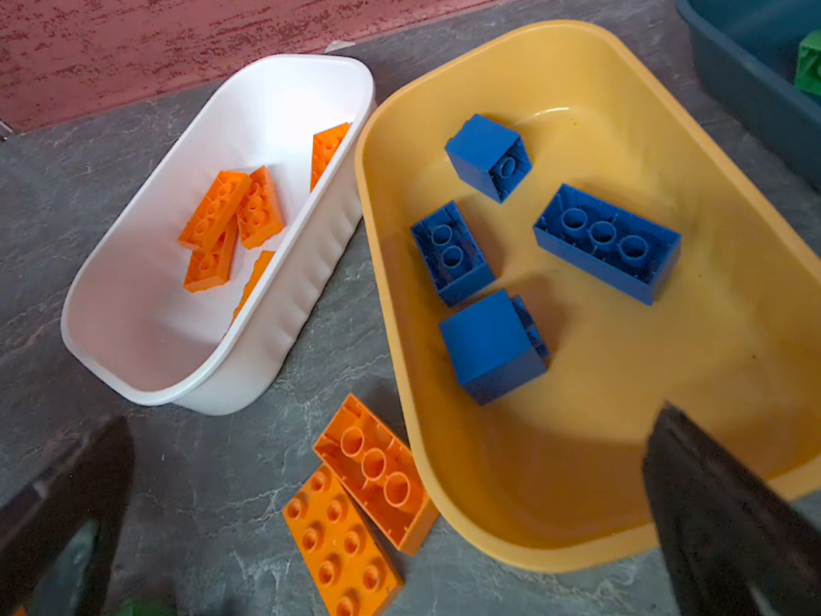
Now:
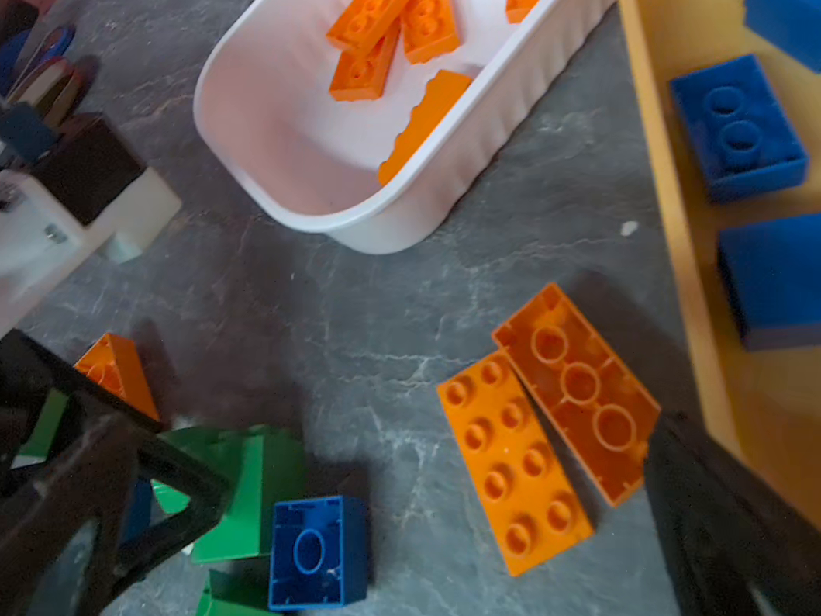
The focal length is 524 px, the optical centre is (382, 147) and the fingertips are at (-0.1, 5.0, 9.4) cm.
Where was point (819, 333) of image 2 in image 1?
[506, 377]
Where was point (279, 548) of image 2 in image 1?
out of view
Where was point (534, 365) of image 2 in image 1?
[345, 462]
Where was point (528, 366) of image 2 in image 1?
[341, 465]
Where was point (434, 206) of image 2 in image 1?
[267, 359]
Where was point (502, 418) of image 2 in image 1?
[328, 515]
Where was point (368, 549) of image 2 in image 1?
out of view
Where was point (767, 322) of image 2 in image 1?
[468, 378]
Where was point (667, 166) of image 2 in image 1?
[385, 288]
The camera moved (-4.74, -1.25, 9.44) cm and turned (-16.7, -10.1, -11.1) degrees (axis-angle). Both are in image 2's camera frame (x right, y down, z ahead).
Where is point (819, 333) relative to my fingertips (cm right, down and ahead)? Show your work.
Match in image 1: (506, 377)
Lens distortion: small
With the camera's turn undone = (506, 377) rotated by (16.7, 10.1, 11.1) degrees = (562, 246)
Disparity in x = 562 - 819 = -257 px
Pixels from centre = 562 - 382 = 180 px
Depth = (focal length * move right - pixels from centre * move ahead) / disparity = (524 * (-4.74) - 180 * 9.44) / (-257) = (-2483.76 - 1699.2) / (-257) = -4182.96 / (-257) = 16.3 cm
Right of the camera ~ 13.6 cm
Down from the camera ~ 5.4 cm
Offset = (right, down, depth) - fingertips = (13.6, 5.4, 16.3) - (-0.1, 5.0, 9.4) = (13.7, 0.4, 6.9) cm
If I closed now, would that point be between the fingertips? no
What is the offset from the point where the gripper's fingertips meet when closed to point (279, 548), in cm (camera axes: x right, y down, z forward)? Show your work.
Match in image 1: out of view, so can't triangulate
Estimated depth ~ 20.2 cm
Right of the camera ~ -4.0 cm
Down from the camera ~ 14.5 cm
Offset = (right, down, depth) - fingertips = (-4.0, 14.5, 20.2) - (-0.1, 5.0, 9.4) = (-3.9, 9.5, 10.8) cm
If I closed now, would that point be between the fingertips? no
